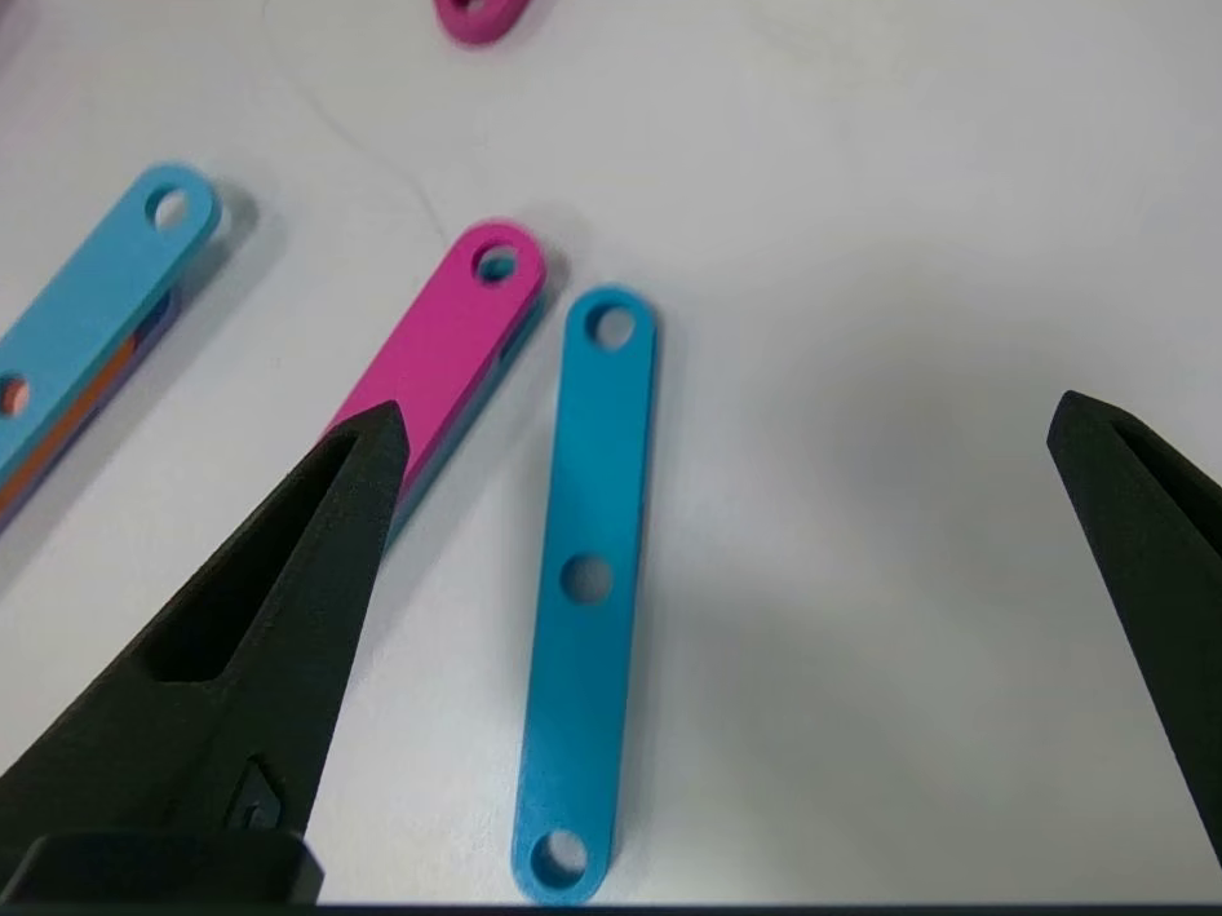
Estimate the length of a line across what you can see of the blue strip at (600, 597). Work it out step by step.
True span: about 1.8 cm
Edge pixels: (538, 591), (635, 601)
Span in pixels = sqrt((635 - 538)^2 + (601 - 591)^2) = 98 px
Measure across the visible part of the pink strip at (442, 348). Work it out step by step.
True span: about 2.0 cm
Edge pixels: (401, 320), (483, 376)
Span in pixels = sqrt((483 - 401)^2 + (376 - 320)^2) = 99 px
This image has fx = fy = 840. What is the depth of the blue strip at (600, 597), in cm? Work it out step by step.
Distance = focal length * true span / span in pixels = 840 * 1.8 / 98 = 15.4 cm
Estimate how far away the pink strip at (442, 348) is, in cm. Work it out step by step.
Distance = focal length * true span / span in pixels = 840 * 2.0 / 99 = 17.0 cm
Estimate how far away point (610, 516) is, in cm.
16.1
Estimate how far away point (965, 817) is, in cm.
15.3
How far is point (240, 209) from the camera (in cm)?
18.8
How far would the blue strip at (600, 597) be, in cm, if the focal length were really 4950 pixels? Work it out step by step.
Distance = focal length * true span / span in pixels = 4950 * 1.8 / 98 = 90.9 cm
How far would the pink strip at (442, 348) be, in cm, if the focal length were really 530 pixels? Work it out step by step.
Distance = focal length * true span / span in pixels = 530 * 2.0 / 99 = 10.7 cm
